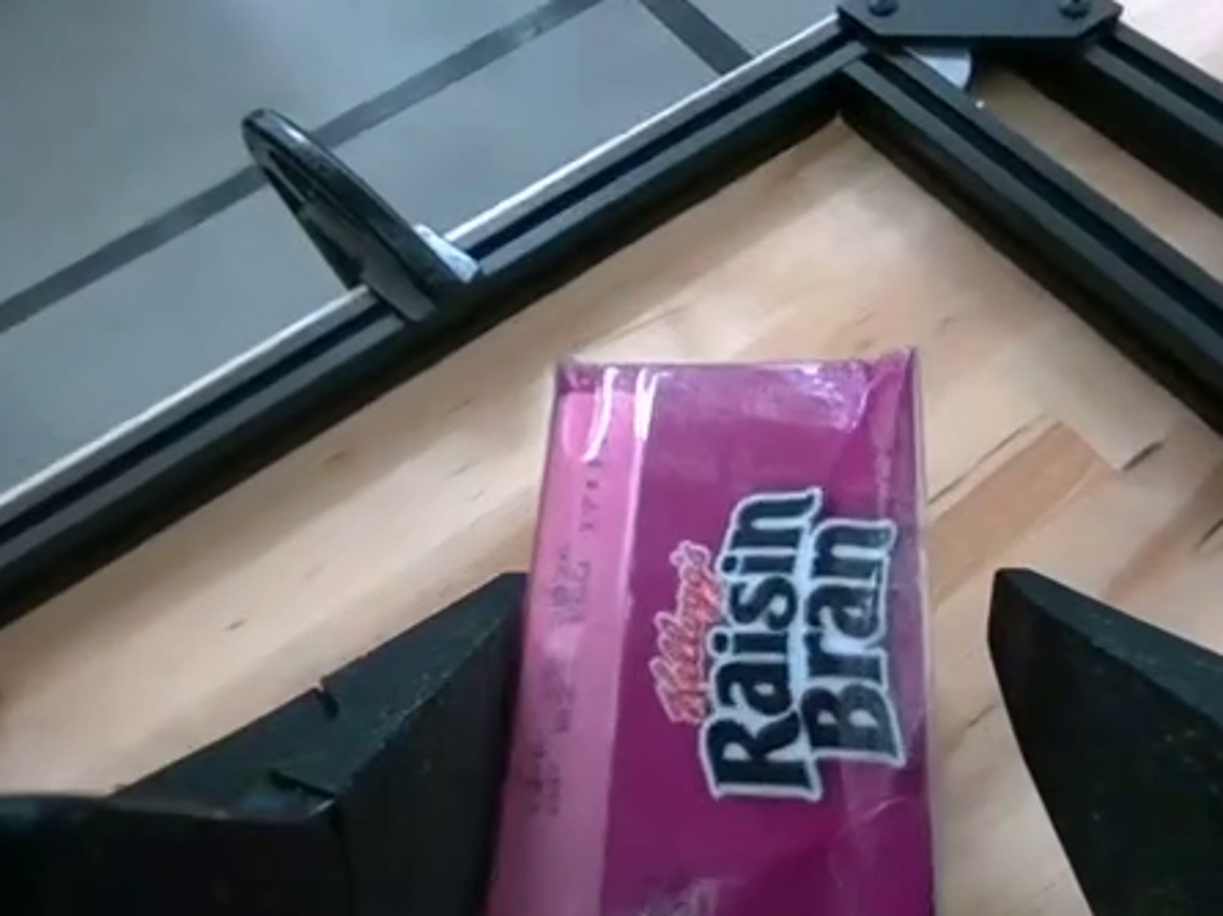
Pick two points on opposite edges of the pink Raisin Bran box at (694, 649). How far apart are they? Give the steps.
Physical size ≈ 4.1 cm
Opposite edges: (527, 649), (925, 649)
Size in pixels = 925 - 527 = 398 px
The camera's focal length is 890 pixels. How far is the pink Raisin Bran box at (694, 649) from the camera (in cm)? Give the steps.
Distance from the camera = focal length · physical size / size in pixels = 890 · 4.1 / 398 = 9.2 cm
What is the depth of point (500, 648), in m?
0.088
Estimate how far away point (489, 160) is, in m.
1.568
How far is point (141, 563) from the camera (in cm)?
25.1
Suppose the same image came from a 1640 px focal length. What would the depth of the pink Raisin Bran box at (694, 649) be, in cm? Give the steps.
Distance from the camera = focal length · physical size / size in pixels = 1640 · 4.1 / 398 = 16.9 cm
